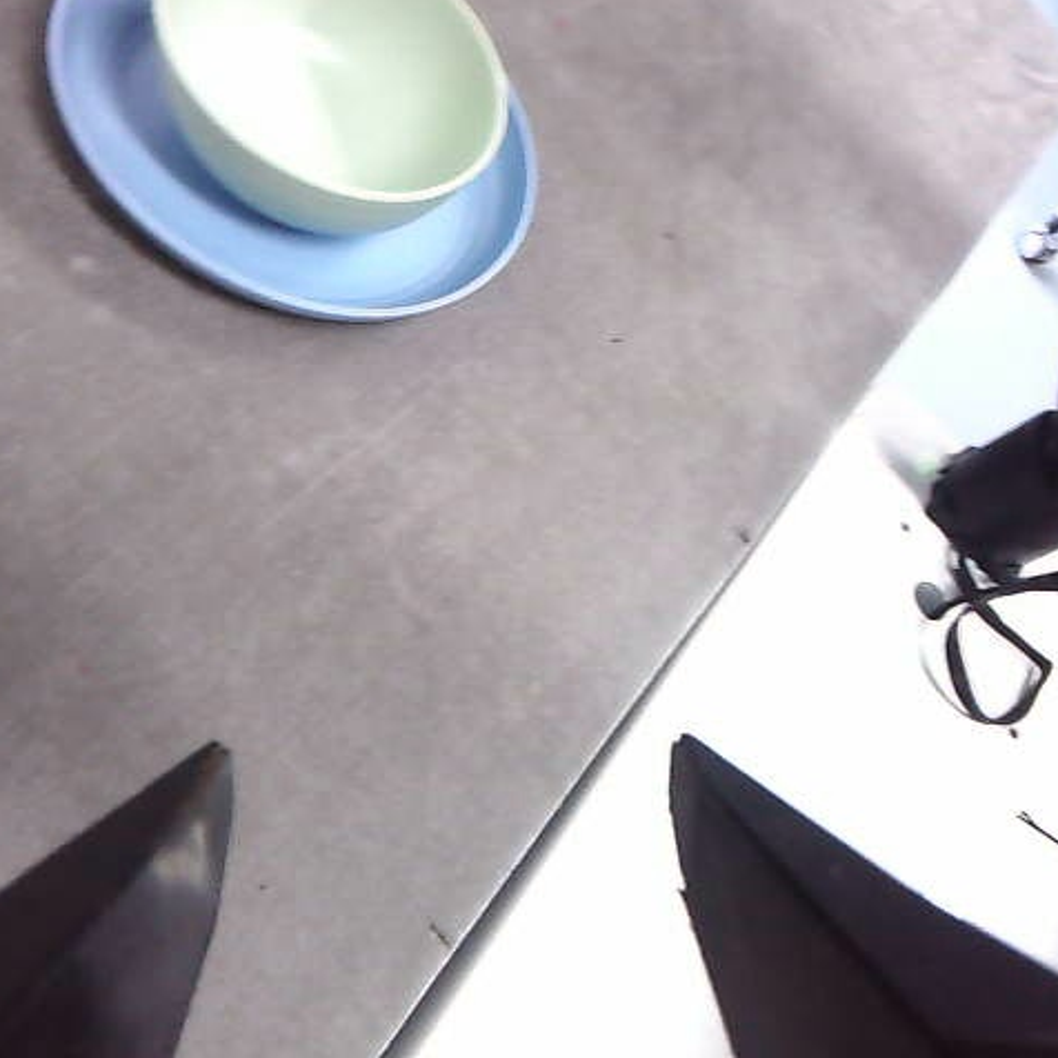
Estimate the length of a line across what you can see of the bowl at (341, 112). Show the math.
Actual size ≈ 13.1 cm
Opposite edges: (174, 113), (505, 113)
Size in pixels = 505 - 174 = 331 px
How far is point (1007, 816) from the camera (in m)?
0.453
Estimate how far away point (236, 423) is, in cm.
37.0
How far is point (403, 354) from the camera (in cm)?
41.5
